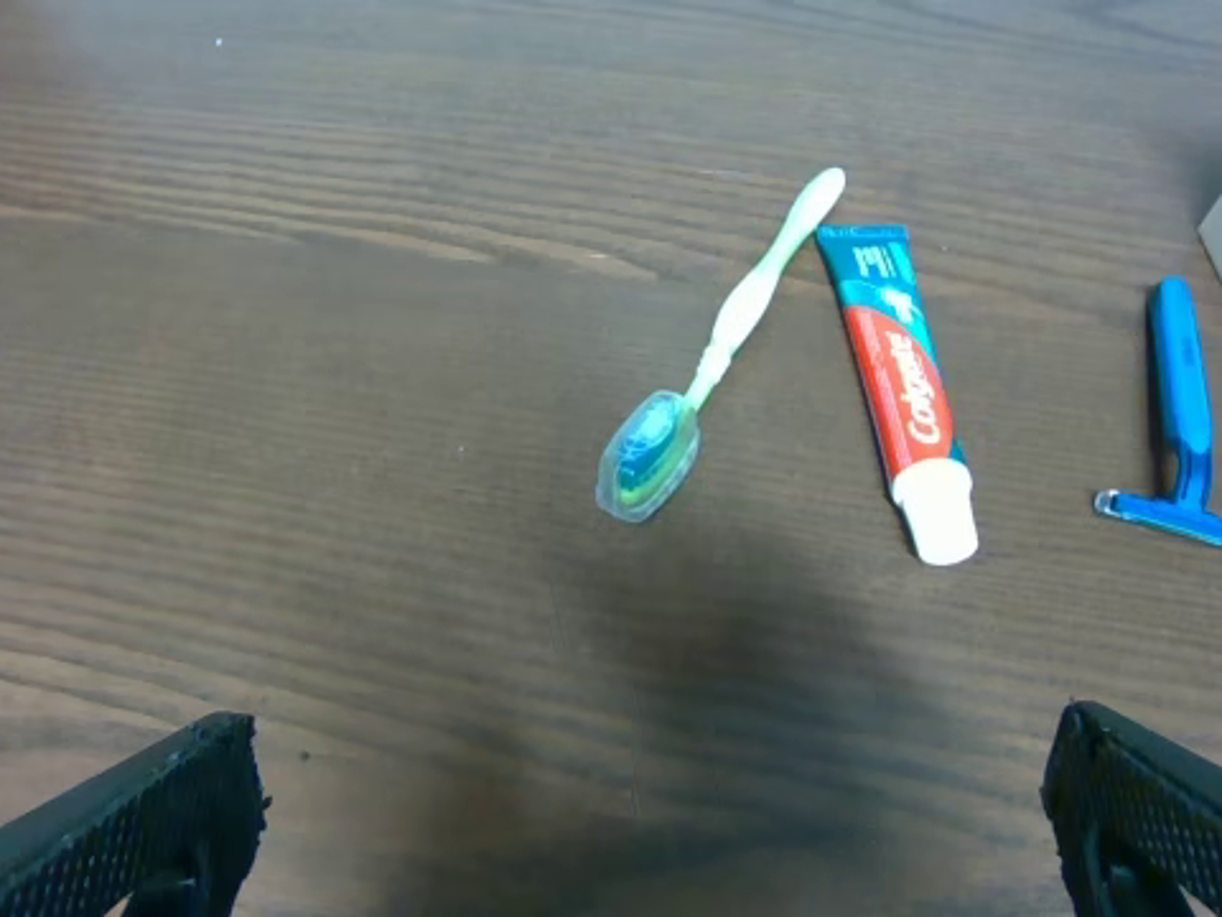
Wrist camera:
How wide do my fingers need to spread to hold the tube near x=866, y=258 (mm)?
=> Around 22 millimetres, I'd say.
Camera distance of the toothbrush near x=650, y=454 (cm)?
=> Somewhere near 23.4 centimetres.
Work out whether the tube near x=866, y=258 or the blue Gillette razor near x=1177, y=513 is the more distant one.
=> It's the tube.
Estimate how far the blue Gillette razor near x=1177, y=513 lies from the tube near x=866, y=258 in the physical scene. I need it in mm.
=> Looks like 128 millimetres.
